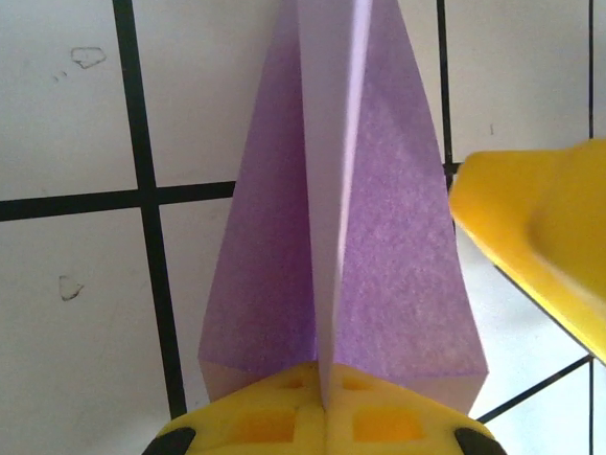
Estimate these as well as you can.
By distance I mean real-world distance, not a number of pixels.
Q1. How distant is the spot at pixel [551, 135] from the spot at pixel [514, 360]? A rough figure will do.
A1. About 97 millimetres.

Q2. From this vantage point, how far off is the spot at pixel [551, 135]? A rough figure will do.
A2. About 175 millimetres.

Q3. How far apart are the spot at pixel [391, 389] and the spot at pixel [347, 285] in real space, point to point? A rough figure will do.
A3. About 29 millimetres.

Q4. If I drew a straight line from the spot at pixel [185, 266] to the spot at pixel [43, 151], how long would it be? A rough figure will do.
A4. About 38 millimetres.

